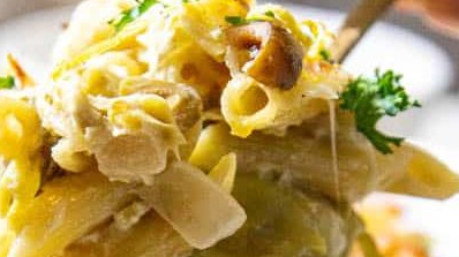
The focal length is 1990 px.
(1) please estimate depth for the green parsley garnish at x=376, y=105
(Unit: cm) Round it.
Solution: It's roughly 57 cm from the lens.
(2) Guess how far the point at x=114, y=59 is from the lens. (Unit: cm) Round it.
Solution: That's 54 cm.
(3) Can you estimate how far the green parsley garnish at x=376, y=105 is from the white ceramic dish at x=362, y=60, in cm? Round it.
Solution: About 34 cm.
(4) Estimate the camera's range to the white ceramic dish at x=362, y=60. (Unit: cm) Round it.
Solution: It's 91 cm away.
(5) Distance of the point at x=247, y=234 relative to the point at x=110, y=243, in cm? Round it.
Solution: approx 4 cm
(6) Give me the range from the camera to the point at x=110, y=243. (Unit: cm) Round it.
Solution: Its depth is about 54 cm.
